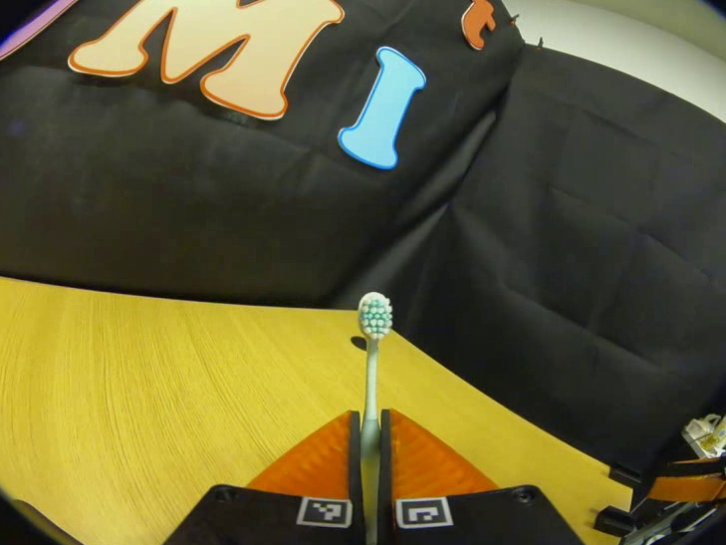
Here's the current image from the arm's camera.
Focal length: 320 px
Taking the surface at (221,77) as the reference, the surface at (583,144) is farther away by 33cm.
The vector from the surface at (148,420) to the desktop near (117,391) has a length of 5cm.
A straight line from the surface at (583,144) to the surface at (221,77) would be 86cm long.
